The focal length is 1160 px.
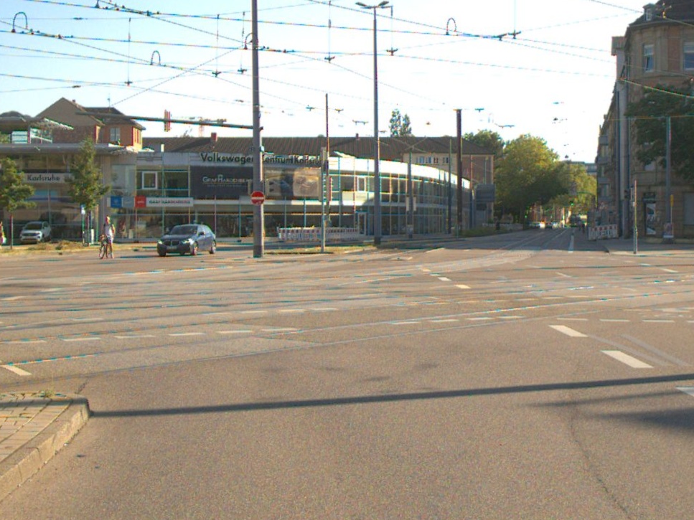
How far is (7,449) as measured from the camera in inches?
293

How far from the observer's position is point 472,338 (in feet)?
50.5

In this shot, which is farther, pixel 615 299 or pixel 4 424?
pixel 615 299

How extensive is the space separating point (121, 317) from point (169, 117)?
32332 mm

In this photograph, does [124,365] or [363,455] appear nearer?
[363,455]

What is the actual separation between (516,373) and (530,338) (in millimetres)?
3197

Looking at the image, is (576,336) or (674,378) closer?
(674,378)

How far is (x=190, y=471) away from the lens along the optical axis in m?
7.46

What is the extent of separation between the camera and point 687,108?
75.4 m

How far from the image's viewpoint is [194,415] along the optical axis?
31.0 feet

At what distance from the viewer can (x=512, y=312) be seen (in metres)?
19.5

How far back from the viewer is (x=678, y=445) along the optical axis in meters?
8.54

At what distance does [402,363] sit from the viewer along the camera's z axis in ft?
42.7

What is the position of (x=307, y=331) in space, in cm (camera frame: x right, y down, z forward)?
(-56, 96, 1659)

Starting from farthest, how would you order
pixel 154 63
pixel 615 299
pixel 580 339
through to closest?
pixel 154 63 > pixel 615 299 > pixel 580 339

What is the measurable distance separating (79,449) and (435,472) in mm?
2445

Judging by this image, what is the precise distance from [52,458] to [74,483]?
631mm

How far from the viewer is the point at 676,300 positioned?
72.4ft

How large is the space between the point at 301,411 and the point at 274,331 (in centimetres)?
667

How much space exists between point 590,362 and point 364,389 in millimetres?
3415

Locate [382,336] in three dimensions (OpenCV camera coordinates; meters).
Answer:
(0.48, 0.99, 15.77)

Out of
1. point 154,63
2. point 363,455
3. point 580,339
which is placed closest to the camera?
point 363,455

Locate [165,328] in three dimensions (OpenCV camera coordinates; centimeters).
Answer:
(-265, 95, 1709)
